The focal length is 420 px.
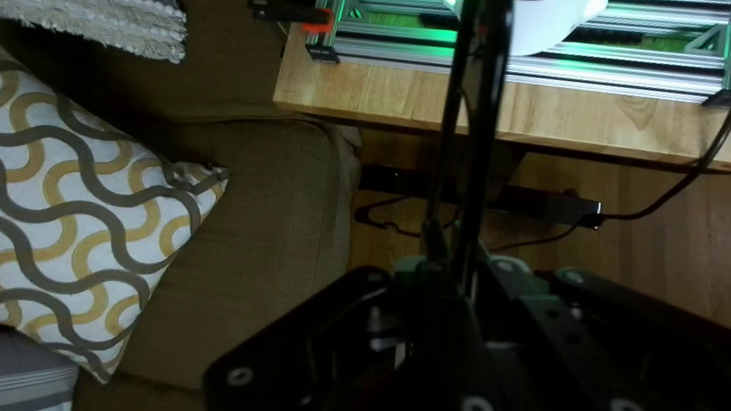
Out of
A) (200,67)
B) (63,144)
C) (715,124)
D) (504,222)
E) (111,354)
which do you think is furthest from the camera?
(504,222)

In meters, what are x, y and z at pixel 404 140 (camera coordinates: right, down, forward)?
(0.113, -0.208, 1.307)

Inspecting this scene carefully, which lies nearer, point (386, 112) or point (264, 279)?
point (386, 112)

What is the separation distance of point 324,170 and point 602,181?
82.7 cm

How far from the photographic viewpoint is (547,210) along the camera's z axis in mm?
1052

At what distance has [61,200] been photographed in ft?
2.254

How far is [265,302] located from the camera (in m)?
0.790

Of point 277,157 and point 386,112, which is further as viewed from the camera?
point 277,157

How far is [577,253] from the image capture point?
3.854ft

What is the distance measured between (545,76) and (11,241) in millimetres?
825

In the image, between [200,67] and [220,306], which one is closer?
[220,306]

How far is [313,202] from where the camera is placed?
83.9 cm

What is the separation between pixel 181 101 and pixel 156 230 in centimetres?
32.3

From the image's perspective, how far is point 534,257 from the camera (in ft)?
3.889

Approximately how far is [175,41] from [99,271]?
0.500 meters

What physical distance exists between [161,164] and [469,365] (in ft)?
2.745

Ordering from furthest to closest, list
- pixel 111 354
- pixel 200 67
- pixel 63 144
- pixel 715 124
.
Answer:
pixel 200 67
pixel 111 354
pixel 63 144
pixel 715 124

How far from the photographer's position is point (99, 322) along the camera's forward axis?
29.00 inches

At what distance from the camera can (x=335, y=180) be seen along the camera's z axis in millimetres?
917

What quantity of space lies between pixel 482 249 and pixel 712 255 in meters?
1.320

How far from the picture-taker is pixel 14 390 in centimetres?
74.4

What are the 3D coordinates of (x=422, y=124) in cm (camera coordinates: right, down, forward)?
(6.9, -10.6, 53.5)

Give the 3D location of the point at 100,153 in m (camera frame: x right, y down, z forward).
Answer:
(-0.465, -0.093, 0.727)
